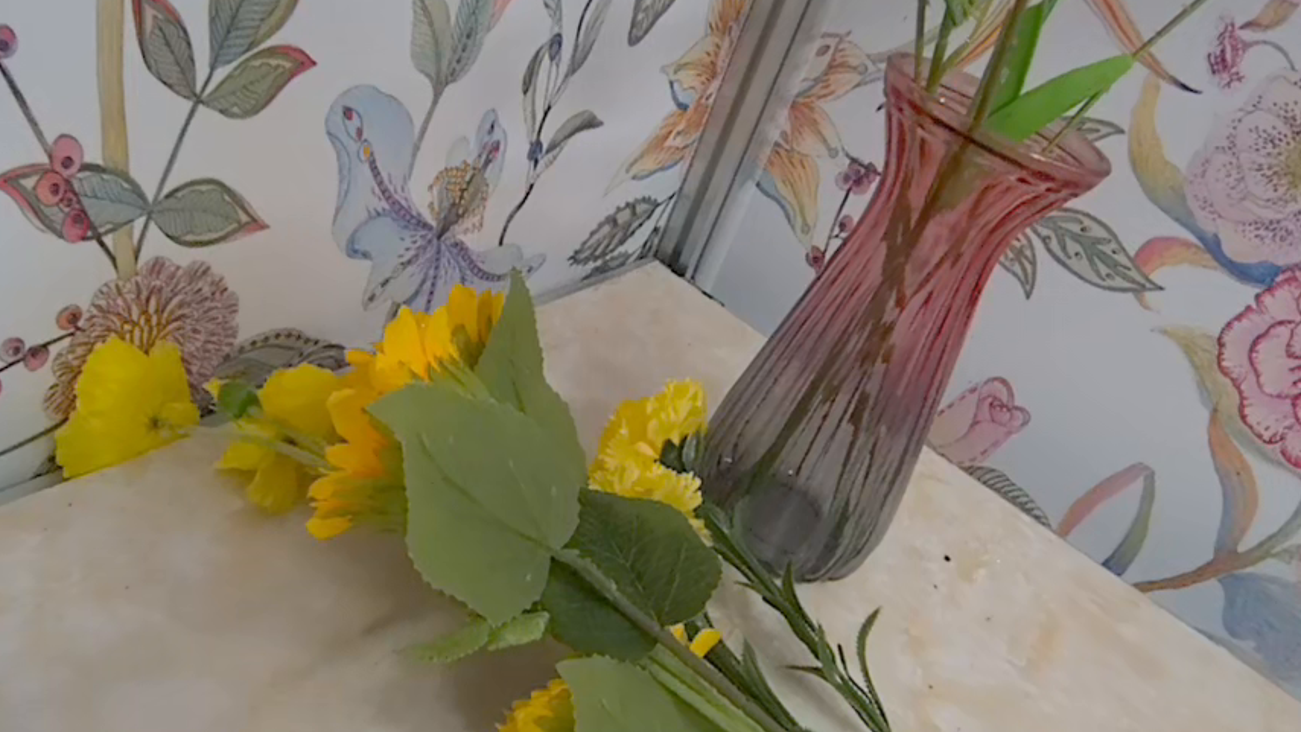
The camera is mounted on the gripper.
After releasing the yellow pompom flower located at <128, 391>, which way in the camera image should the wrist move to get to the vase, left or right?
right
Would moving the yellow pompom flower located at <128, 391> a bit to the left, as the camera sees it, bring it sideways closer to the vase?
no
